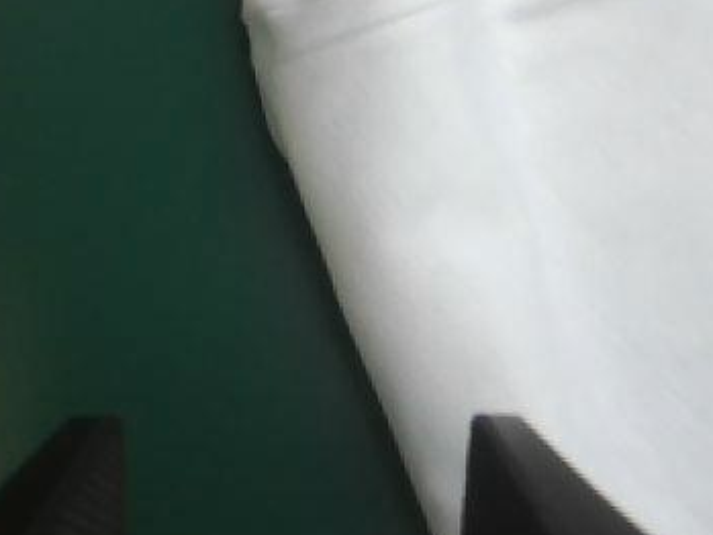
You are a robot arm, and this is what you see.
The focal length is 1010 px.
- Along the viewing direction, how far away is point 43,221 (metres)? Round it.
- 0.23m
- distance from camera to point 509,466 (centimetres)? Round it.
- 10cm
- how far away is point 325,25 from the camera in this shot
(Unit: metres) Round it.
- 0.22m
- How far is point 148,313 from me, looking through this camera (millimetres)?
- 227mm
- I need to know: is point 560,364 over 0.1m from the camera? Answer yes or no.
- yes
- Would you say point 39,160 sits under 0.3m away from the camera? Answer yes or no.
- yes
